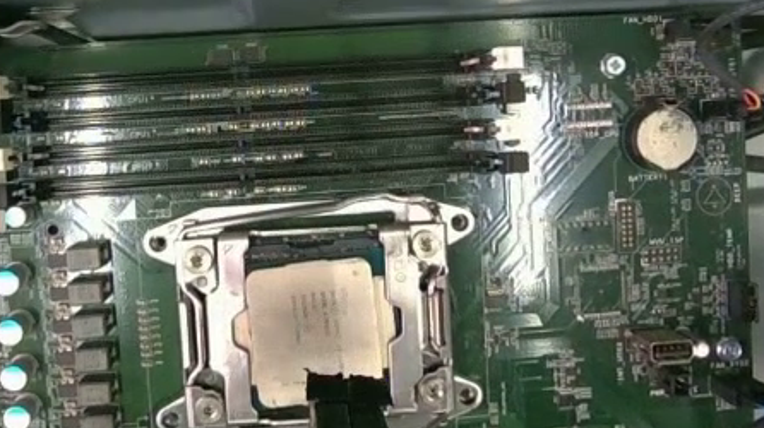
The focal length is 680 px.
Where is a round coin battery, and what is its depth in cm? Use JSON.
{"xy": [662, 134], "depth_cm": 21.3}
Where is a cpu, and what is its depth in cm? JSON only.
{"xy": [304, 315], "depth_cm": 20.7}
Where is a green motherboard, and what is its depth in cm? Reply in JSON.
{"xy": [581, 257], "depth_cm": 21.9}
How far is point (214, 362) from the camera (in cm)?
20.7
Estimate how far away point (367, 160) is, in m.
0.213
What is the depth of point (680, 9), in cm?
21.6
